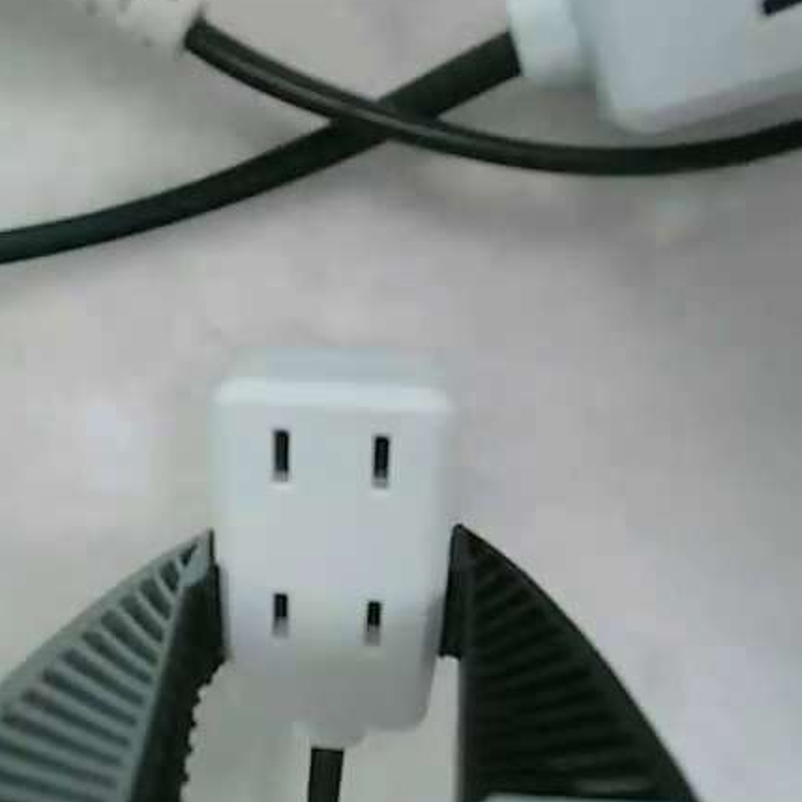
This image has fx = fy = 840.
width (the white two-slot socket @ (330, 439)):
3 centimetres
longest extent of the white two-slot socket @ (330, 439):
5 centimetres
